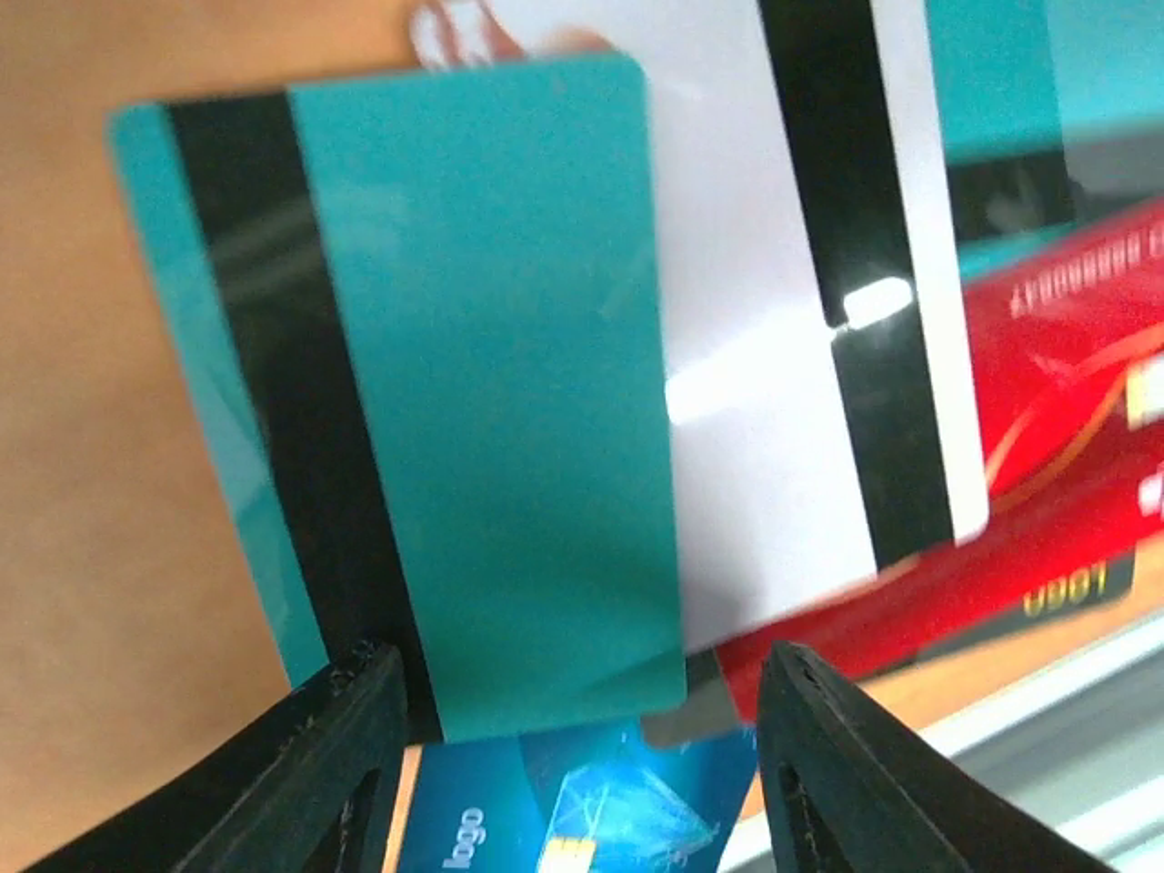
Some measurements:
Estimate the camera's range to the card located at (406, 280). 7.8cm
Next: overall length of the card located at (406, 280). 8.2cm
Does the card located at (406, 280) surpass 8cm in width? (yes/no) no
